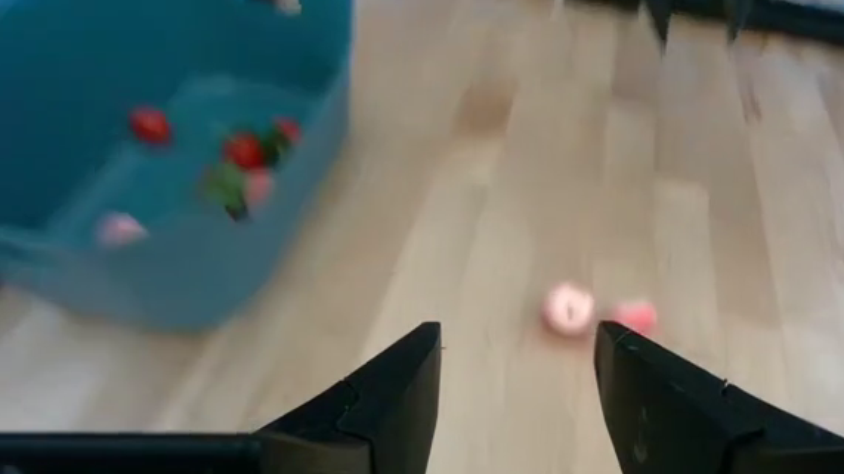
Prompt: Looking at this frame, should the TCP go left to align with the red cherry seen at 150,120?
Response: Yep.

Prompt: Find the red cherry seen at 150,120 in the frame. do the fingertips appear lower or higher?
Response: Lower.

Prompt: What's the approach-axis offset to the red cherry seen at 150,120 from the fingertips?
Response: Approx. 293 mm.

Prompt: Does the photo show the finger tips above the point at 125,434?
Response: Yep.

